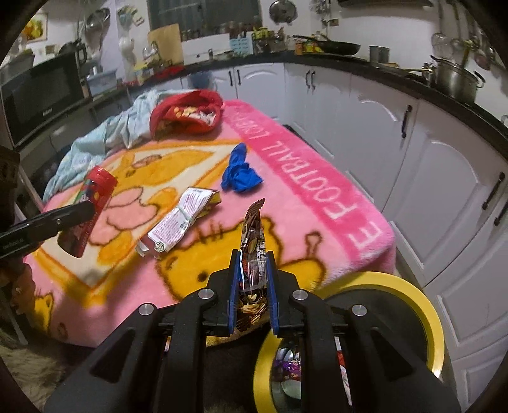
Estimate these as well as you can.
Determine if the light blue cloth @ (95,143) sits right or left of the brown snack wrapper in the picture. Answer: left
If a person carried the brown snack wrapper to the red snack bag @ (187,114), would they be moving it farther from the camera or closer to the camera? Answer: farther
Seen from the wrist camera, is moving the flattened white packet toward the light blue cloth @ (95,143) a move to the right or to the left? Answer: left
Is the flattened white packet too wide to be grasped by fingers that can open only to 7 cm? Yes or no? Answer: no
